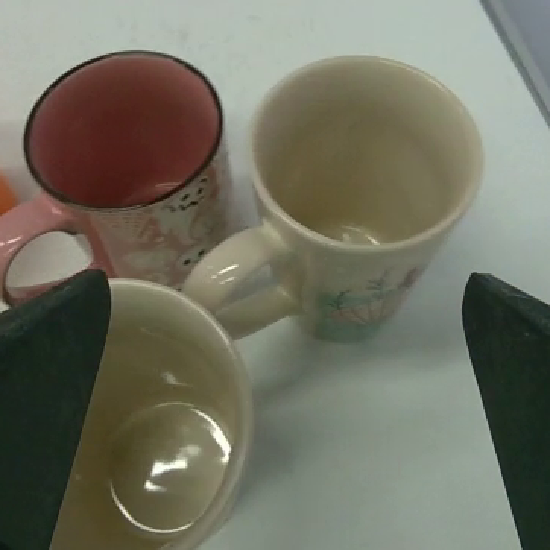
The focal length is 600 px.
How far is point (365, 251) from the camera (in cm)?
20.9
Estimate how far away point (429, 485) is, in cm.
29.5
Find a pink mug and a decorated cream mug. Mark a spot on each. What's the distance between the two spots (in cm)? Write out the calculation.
Pink mug: pixel (123, 135), depth: about 31.9 cm
Decorated cream mug: pixel (366, 151), depth: about 29.5 cm
Difference in the image plane: about 12.7 cm
Depth difference = 31.9 - 29.5 = 2.4 cm
Straight-line distance = sqrt(difference in the image plane^2 + depth difference^2) = sqrt(12.7^2 + 2.4^2) = 12.9 cm
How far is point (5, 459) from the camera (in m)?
0.095
